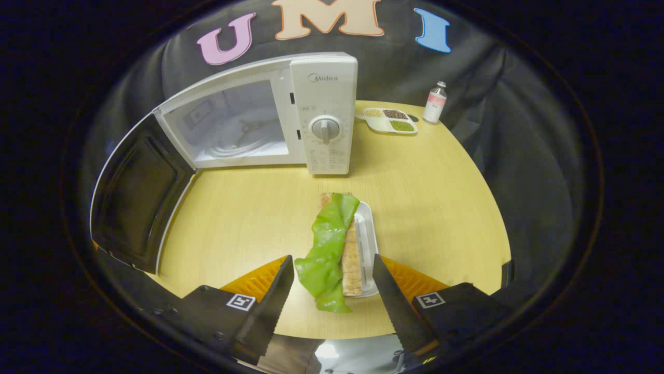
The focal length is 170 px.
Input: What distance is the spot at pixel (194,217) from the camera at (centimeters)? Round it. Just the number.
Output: 29
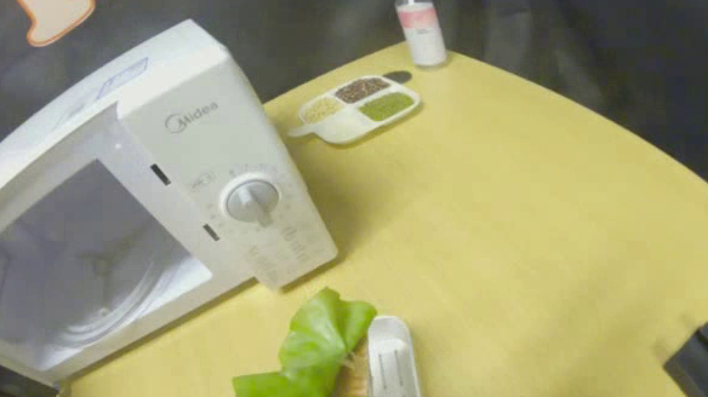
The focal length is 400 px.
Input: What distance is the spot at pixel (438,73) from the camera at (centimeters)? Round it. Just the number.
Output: 61
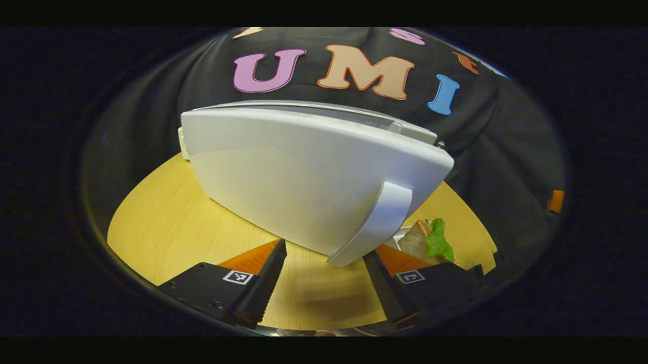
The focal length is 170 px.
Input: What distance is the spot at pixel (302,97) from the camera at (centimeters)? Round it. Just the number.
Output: 52
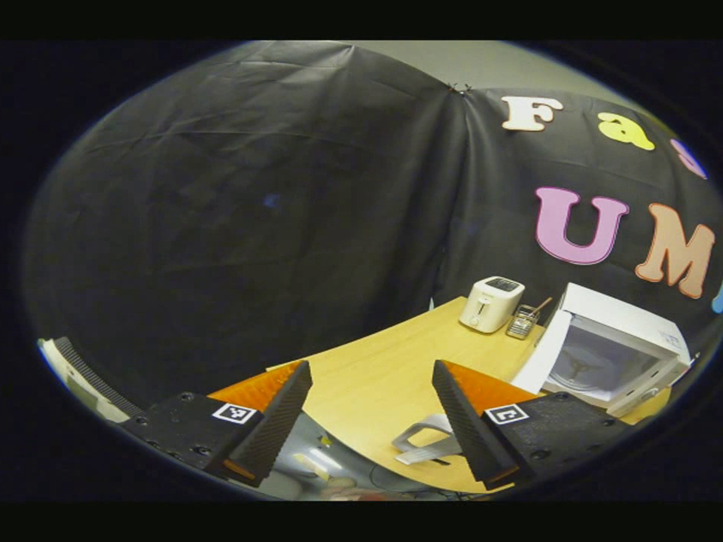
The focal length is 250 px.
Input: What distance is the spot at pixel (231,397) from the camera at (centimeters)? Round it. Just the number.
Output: 9
